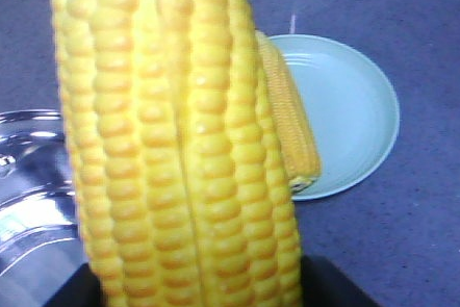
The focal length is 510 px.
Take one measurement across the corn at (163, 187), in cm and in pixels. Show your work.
True span: about 4.0 cm
Endpoints: (78, 201), (284, 169)
Apparent span = sqrt((284 - 78)^2 + (201 - 169)^2) = 208 px
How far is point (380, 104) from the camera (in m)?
0.487
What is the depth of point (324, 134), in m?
0.488
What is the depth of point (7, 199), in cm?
41.9
